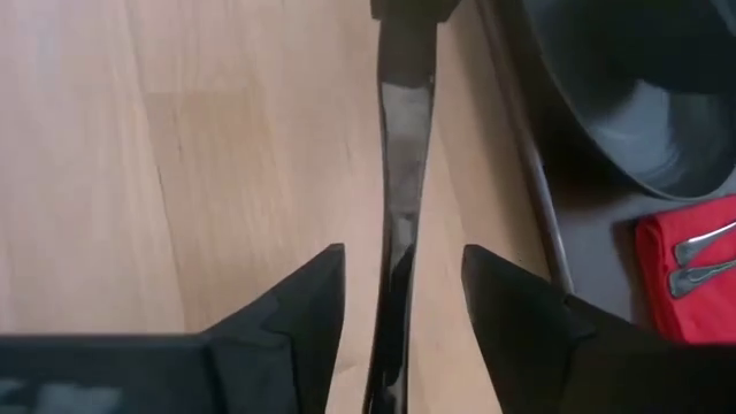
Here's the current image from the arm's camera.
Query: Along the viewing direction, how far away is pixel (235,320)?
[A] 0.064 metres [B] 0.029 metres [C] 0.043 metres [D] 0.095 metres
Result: [A]
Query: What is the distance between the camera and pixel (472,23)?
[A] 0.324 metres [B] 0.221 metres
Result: [B]
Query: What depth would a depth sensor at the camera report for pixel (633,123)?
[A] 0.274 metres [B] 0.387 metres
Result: [A]
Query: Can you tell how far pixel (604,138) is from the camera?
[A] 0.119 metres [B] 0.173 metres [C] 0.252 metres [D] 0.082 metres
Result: [C]
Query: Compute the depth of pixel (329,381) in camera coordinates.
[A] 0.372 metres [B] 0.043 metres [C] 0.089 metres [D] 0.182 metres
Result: [C]
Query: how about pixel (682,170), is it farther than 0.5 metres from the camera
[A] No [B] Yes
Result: [A]
